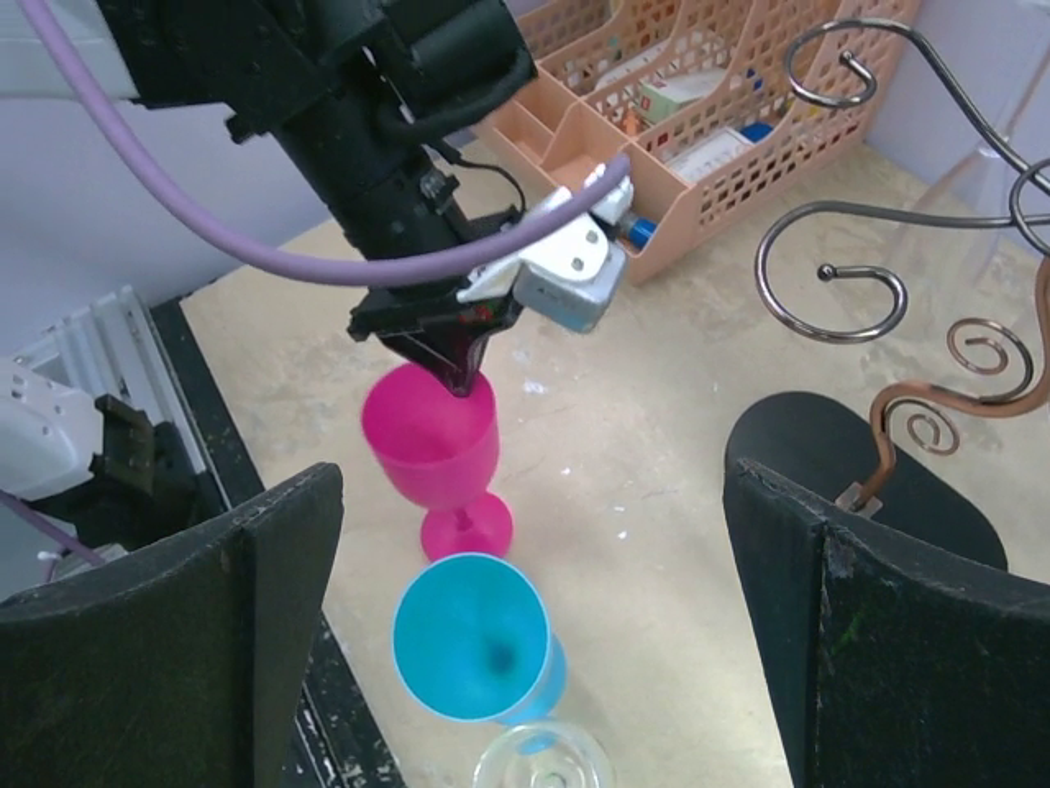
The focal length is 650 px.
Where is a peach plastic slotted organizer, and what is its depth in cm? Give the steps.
Position in the image: (570, 119)
Edges: (484, 141), (858, 141)
Size in pixels = 858 − 484 = 374 px
Physical size ≈ 40.6 cm
Depth = focal length × physical size ÷ size in pixels = 650 × 40.6 ÷ 374 = 70.6 cm
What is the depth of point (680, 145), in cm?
64.7
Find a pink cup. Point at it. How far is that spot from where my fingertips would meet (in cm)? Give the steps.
Where the fingertips would meet: at (530, 471), depth ≈ 15.0 cm
Pink cup: at (432, 439), depth ≈ 43.8 cm
Ahead = object depth − fingertip depth = 43.8 − 15.0 = 28.8 cm
Right of the fingertips ≈ -6.9 cm
Down from the fingertips ≈ 0.9 cm
Distance = √(ahead² + right² + down²) = √(28.8² + (-6.9)² + 0.9²) = 29.6 cm
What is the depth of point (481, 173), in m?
0.73
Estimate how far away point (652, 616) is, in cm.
48.2
